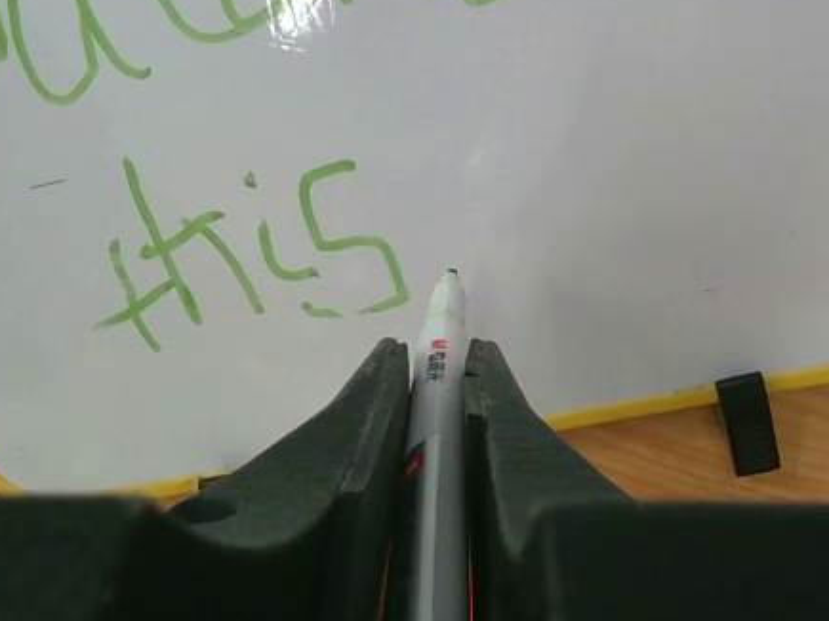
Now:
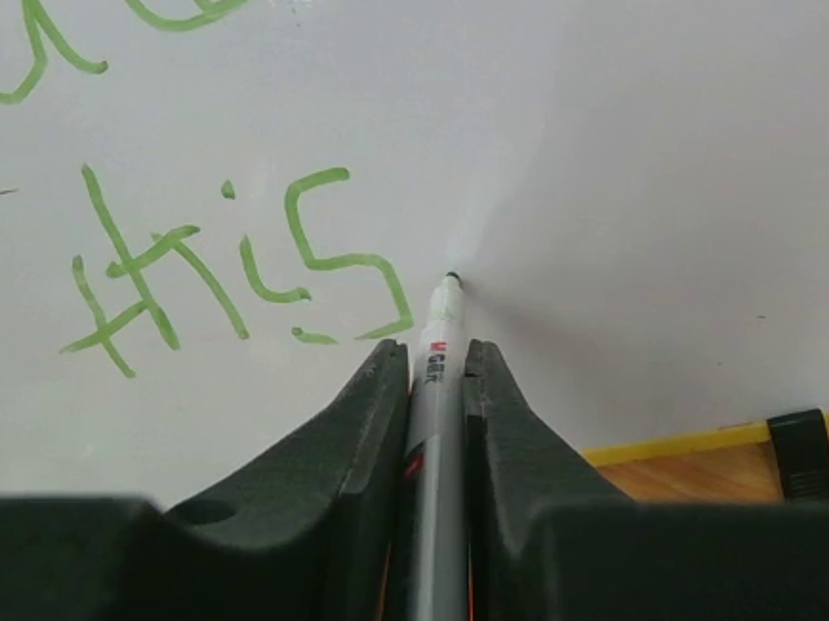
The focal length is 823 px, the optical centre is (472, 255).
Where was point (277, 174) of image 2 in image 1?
[292, 165]
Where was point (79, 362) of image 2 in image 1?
[110, 337]
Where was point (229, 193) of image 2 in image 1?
[251, 183]
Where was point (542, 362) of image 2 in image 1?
[520, 333]
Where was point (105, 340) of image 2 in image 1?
[135, 315]
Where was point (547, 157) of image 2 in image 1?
[524, 150]
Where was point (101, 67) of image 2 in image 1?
[145, 73]
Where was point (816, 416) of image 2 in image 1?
[757, 378]
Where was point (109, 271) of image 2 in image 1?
[142, 253]
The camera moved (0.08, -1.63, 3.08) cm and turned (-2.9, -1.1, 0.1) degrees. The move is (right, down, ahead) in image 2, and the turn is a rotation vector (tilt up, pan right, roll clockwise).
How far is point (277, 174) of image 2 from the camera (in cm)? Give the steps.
Match in image 1: (292, 165)
Lens distortion: small
Corrected for the turn = (292, 165) rotated by (2.9, 1.1, -0.1) degrees = (307, 123)
Parallax in y = 123 - 174 = -51 px
Pixels from centre = 123 - 255 = -132 px
Depth = (focal length * move down - pixels from centre * move ahead) / parallax = (823 * (-1.63) - (-132) * 3.08) / (-51) = (-1341.49 - (-406.56)) / (-51) = -934.93 / (-51) = 18.3 cm
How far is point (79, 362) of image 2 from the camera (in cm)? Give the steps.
Match in image 1: (110, 337)
Lens distortion: small
Corrected for the turn = (110, 337) rotated by (2.9, 1.1, -0.1) degrees = (130, 295)
Parallax in y = 295 - 362 = -67 px
Pixels from centre = 295 - 255 = 40 px
Depth = (focal length * move down - pixels from centre * move ahead) / parallax = (823 * (-1.63) - 40 * 3.08) / (-67) = (-1341.49 - 123.2) / (-67) = -1464.69 / (-67) = 21.9 cm
